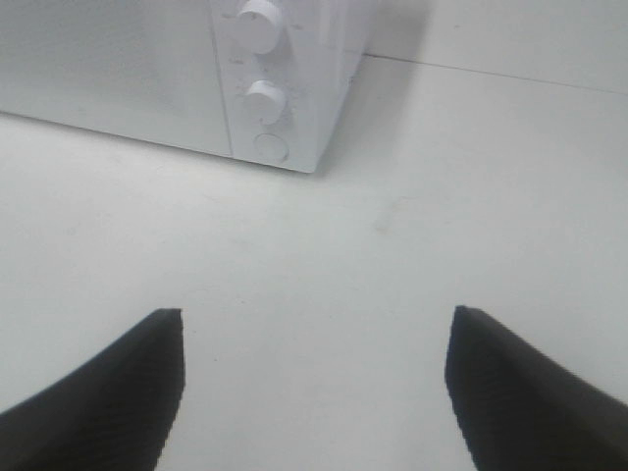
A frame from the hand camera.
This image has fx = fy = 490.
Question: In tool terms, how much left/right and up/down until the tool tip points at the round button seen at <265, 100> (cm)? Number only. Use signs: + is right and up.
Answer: [-3.6, 1.5]

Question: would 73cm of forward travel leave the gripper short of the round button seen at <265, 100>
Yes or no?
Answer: No

